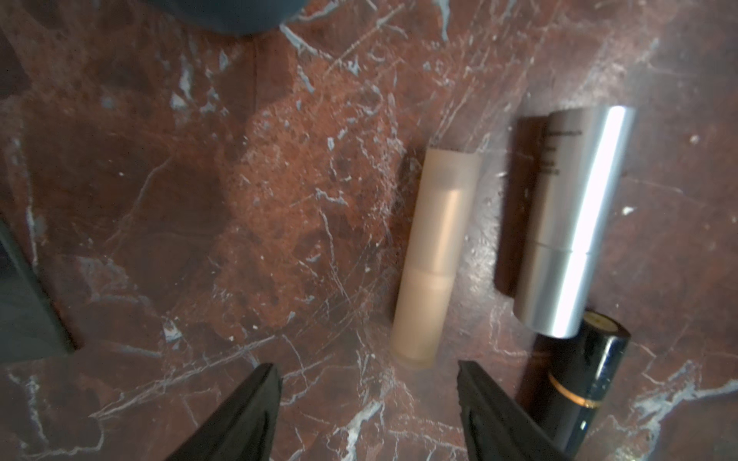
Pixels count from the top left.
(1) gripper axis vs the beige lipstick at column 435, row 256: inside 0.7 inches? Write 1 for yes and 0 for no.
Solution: 0
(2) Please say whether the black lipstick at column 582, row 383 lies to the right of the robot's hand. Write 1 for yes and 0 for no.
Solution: 1
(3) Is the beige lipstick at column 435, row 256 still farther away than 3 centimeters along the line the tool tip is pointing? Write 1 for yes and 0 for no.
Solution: 0
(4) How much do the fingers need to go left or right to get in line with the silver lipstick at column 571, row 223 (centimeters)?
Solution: right: 6.9 centimeters
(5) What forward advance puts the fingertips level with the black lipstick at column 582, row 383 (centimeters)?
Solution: 0.5 centimeters
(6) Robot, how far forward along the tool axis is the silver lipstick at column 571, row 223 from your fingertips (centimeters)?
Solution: 1.7 centimeters
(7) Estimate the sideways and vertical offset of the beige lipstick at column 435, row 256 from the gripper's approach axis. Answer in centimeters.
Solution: right: 2.5 centimeters, then up: 3.6 centimeters
